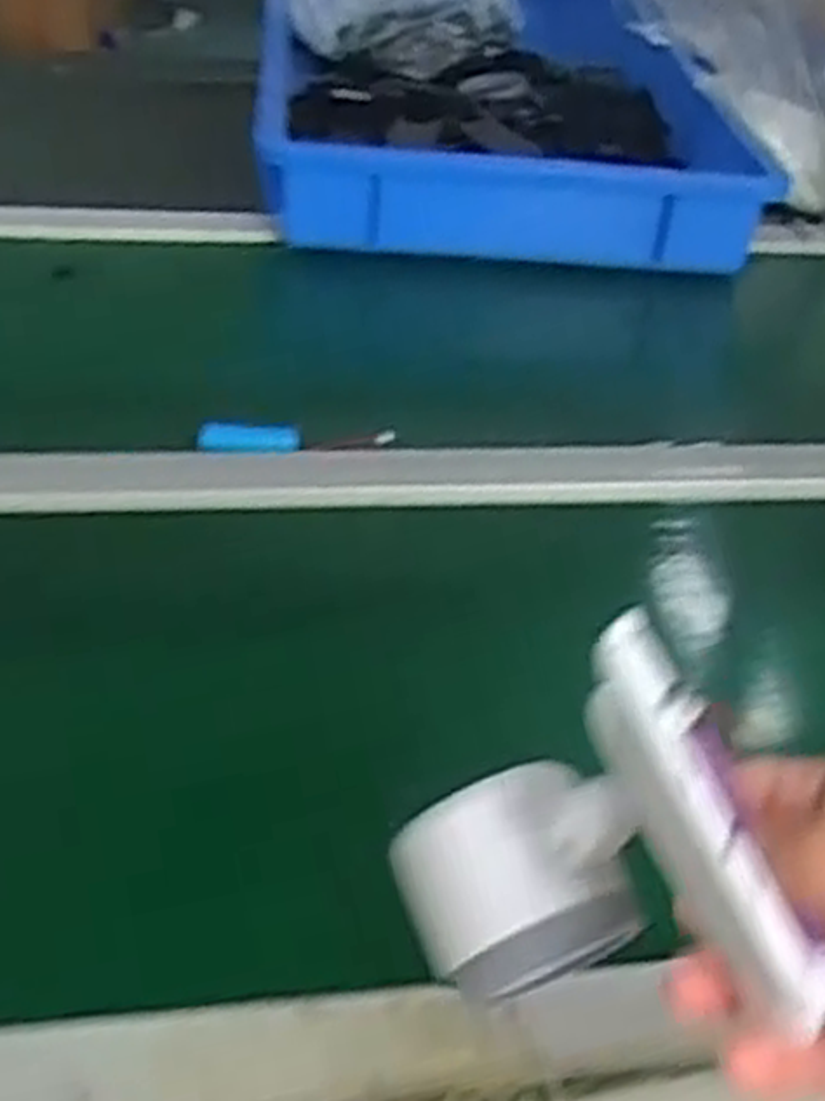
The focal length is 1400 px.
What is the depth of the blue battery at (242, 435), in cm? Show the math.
Edges: (196, 436), (301, 438)
Actual size ≈ 5.7 cm
Size in pixels = √((301 - 196)² + (438 - 436)²) = 105 px
Depth = focal length × actual size / size in pixels = 1400 × 5.7 / 105 = 76.0 cm
